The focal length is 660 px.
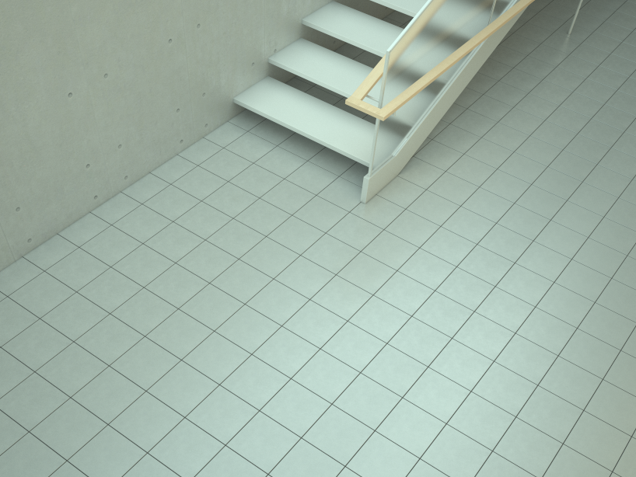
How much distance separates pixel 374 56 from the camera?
7339 mm

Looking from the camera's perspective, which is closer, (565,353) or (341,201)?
(565,353)

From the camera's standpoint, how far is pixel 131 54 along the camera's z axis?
5096mm

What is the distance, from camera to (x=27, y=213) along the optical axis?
4.77 metres

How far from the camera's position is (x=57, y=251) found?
4916 mm

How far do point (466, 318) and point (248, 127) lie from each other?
272 centimetres

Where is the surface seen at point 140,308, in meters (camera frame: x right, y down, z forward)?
(-1.21, 0.46, 4.54)

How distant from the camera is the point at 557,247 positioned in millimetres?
5314

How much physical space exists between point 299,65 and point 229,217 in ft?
5.76

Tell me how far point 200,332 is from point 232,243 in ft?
2.99

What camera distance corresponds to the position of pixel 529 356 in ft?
14.5

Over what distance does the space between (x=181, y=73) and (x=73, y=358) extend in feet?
8.11

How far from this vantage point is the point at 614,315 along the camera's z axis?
4.79 m

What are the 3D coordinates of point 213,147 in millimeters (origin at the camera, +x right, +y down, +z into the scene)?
(-884, -725, 5997)

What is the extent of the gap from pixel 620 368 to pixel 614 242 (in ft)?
4.30

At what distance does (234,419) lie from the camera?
3890 mm

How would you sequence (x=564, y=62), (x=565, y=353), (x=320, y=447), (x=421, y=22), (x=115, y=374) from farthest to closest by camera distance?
1. (x=564, y=62)
2. (x=421, y=22)
3. (x=565, y=353)
4. (x=115, y=374)
5. (x=320, y=447)

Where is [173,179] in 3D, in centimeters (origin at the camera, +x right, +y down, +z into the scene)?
(-116, -45, 563)

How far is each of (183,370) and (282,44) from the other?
3.50m

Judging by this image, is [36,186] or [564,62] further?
[564,62]

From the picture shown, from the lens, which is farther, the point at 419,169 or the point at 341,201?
the point at 419,169

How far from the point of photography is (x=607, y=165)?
6.18 meters

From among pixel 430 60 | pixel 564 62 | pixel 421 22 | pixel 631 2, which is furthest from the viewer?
pixel 631 2
